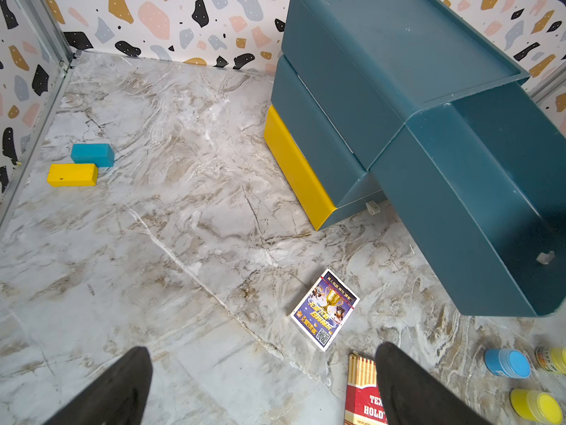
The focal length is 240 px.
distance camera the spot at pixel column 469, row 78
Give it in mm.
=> 248
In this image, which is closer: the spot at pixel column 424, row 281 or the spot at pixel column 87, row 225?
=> spot at pixel column 87, row 225
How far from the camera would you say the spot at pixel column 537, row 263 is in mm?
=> 275
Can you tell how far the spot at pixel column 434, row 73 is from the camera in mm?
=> 238
